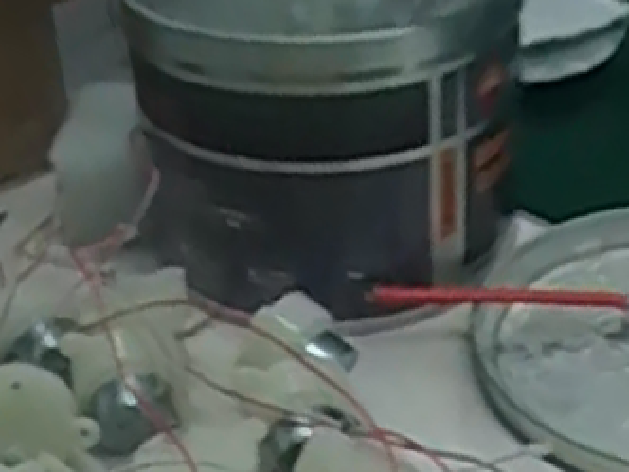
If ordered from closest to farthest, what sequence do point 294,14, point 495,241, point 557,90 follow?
point 495,241
point 294,14
point 557,90

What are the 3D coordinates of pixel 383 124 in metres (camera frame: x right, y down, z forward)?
(0.024, -0.039, 0.451)

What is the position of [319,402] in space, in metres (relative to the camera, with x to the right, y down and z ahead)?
(0.001, 0.045, 0.347)

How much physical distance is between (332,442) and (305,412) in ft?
0.06

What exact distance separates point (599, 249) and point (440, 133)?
92mm

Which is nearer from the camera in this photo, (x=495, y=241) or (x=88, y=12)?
(x=495, y=241)

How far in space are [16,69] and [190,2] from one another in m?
0.08

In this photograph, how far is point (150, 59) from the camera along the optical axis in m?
0.41

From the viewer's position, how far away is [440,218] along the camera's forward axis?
408mm

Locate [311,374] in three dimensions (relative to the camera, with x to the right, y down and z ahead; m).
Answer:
(-0.001, 0.037, 0.345)

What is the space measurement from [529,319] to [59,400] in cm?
15.4

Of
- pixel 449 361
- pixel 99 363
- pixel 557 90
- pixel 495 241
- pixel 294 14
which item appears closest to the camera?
pixel 99 363

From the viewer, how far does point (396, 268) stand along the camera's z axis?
0.43 metres

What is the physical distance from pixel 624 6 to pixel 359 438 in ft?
0.97

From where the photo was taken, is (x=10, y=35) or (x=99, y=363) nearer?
(x=99, y=363)

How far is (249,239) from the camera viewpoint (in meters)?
0.41

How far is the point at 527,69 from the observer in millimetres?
543

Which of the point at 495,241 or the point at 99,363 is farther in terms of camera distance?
the point at 495,241

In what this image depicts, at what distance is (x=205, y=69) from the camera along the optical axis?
0.40 metres

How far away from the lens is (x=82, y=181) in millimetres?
480

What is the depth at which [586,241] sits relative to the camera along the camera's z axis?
0.45 m

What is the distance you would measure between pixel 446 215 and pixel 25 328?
0.441 feet

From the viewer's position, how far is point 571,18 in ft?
1.77
